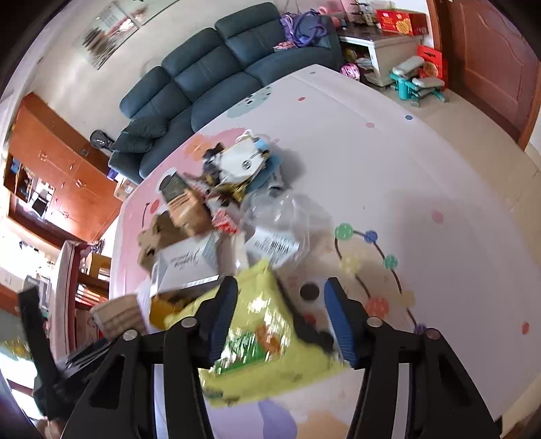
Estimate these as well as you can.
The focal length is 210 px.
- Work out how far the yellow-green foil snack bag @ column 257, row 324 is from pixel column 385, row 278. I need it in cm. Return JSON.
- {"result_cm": 11.5}
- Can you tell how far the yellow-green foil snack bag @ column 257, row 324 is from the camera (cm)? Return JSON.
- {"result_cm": 14.6}
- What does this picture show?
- It shows a heap of assorted packets and crumpled packaging on a pale table with colourful dots, with black gripper fingers in front and a dark sofa behind.
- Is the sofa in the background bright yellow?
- No, it's dark grey.
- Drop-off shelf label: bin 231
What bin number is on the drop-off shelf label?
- The drop-off shelf label says bin 231.
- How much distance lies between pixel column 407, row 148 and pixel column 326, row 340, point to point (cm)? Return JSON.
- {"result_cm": 22.7}
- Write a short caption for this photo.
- A robot gripper reaches over a pile of wrappers and packaging on a table in a living room.
